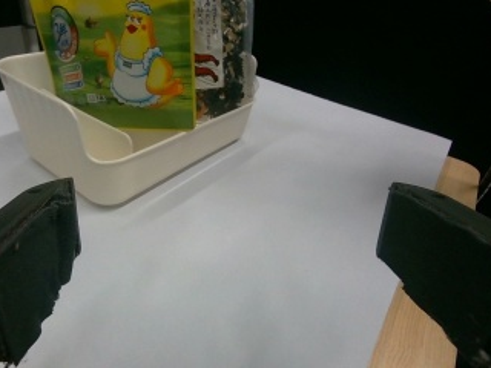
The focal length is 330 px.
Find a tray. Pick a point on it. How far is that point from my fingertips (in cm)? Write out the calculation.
Where the fingertips would meet: at (226, 206), depth ~ 11.4 cm
Tray: at (80, 144), depth ~ 23.4 cm
Forward = object depth - fingertip depth = 23.4 - 11.4 = 12.0 cm
Right of the fingertips ~ -9.2 cm
Down from the fingertips ~ -3.5 cm
Total distance = sqrt(forward**2 + right**2 + down**2) = sqrt(12.0**2 + (-9.2)**2 + (-3.5)**2) = 15.5 cm
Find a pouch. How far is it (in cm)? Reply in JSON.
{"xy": [118, 52], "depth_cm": 26.1}
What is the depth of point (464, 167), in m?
0.448
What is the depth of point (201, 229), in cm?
27.2
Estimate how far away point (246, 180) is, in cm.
33.5
